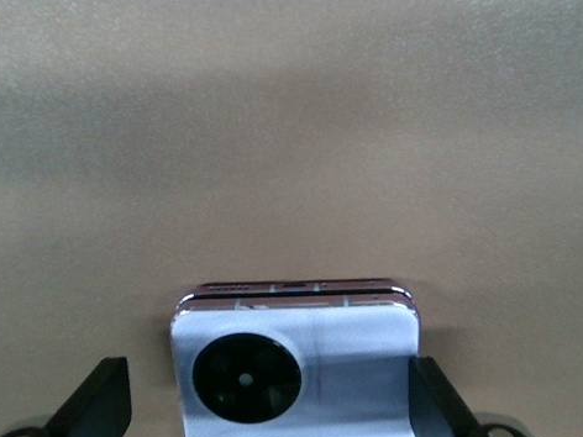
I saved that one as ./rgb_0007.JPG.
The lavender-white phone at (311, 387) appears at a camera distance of 14.4 cm.
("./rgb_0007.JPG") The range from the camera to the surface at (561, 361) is 15.3 cm.
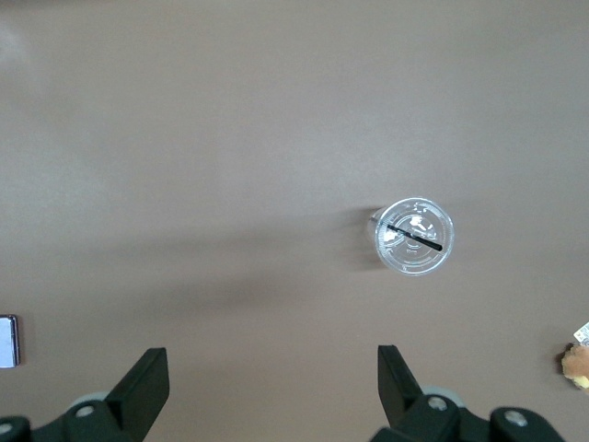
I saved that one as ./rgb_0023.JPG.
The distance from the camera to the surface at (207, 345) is 59.1 cm.
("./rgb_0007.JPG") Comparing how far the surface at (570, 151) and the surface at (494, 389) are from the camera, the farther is the surface at (494, 389).
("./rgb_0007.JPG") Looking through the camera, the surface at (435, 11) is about 12.0 cm away.
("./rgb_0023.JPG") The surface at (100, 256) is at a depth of 58.2 cm.
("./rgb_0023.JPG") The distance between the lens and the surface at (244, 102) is 56.0 cm.
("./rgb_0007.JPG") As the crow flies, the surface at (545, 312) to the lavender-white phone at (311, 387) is 7.6 cm.
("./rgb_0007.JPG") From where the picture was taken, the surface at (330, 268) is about 14.7 cm away.
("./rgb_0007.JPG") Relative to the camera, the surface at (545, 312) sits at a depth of 14.8 cm.
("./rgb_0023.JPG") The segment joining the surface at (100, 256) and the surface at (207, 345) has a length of 22.9 cm.
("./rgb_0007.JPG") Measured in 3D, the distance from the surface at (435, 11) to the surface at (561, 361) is 11.6 cm.
